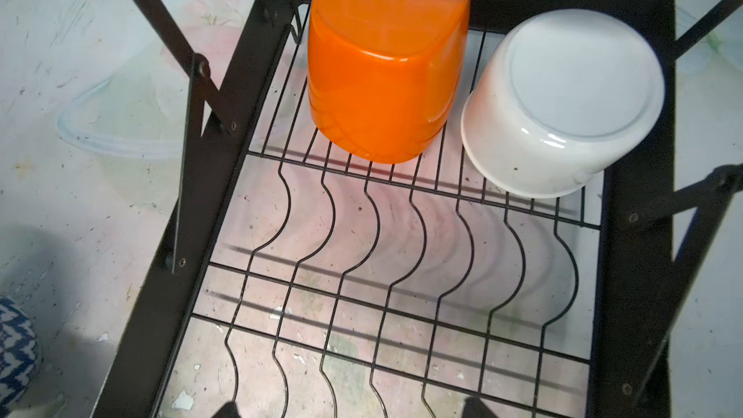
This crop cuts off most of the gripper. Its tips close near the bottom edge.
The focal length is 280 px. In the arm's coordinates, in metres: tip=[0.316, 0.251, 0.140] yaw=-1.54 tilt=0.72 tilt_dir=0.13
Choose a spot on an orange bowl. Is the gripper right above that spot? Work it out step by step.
Orange bowl: pixel (387, 42)
Where the gripper would land: (359, 366)
Offset right in the picture ≈ 0.019 m
Offset up in the picture ≈ 0.169 m
Picture right, in the arm's axes = (cos(yaw), sin(yaw)) = (cos(-1.54), sin(-1.54)) = (0.031, -1.000)
Picture up, in the arm's axes = (-sin(yaw), cos(yaw)) = (1.000, 0.031)
Move = offset right * picture right + offset up * picture up = 0.019 * (0.031, -1.000) + 0.169 * (1.000, 0.031) = (0.170, -0.014) m
New position = tip + move = (0.316, 0.251) + (0.170, -0.014) = (0.486, 0.237) m
Distance to move = sqrt(0.170^2 + (-0.014)^2) = 0.171 m
Lined up (within 0.02 m)? 0.171 >= 0.02, so no
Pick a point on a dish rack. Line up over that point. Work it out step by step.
Dish rack: pixel (406, 289)
Where the gripper would land: (359, 366)
Offset right in the picture ≈ 0.036 m
Offset up in the picture ≈ 0.052 m
Picture right, in the arm's axes = (cos(yaw), sin(yaw)) = (cos(-1.54), sin(-1.54)) = (0.031, -1.000)
Picture up, in the arm's axes = (-sin(yaw), cos(yaw)) = (1.000, 0.031)
Move = offset right * picture right + offset up * picture up = 0.036 * (0.031, -1.000) + 0.052 * (1.000, 0.031) = (0.053, -0.034) m
New position = tip + move = (0.316, 0.251) + (0.053, -0.034) = (0.369, 0.217) m
Distance to move = sqrt(0.053^2 + (-0.034)^2) = 0.063 m
Lined up before moving (within 0.02 m)? 0.063 >= 0.02, so no
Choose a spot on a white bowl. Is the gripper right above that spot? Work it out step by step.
White bowl: pixel (563, 106)
Where the gripper would land: (359, 366)
Offset right in the picture ≈ 0.123 m
Offset up in the picture ≈ 0.144 m
Picture right, in the arm's axes = (cos(yaw), sin(yaw)) = (cos(-1.54), sin(-1.54)) = (0.031, -1.000)
Picture up, in the arm's axes = (-sin(yaw), cos(yaw)) = (1.000, 0.031)
Move = offset right * picture right + offset up * picture up = 0.123 * (0.031, -1.000) + 0.144 * (1.000, 0.031) = (0.148, -0.119) m
New position = tip + move = (0.316, 0.251) + (0.148, -0.119) = (0.464, 0.132) m
Distance to move = sqrt(0.148^2 + (-0.119)^2) = 0.190 m
Lined up (within 0.02 m)? 0.190 >= 0.02, so no
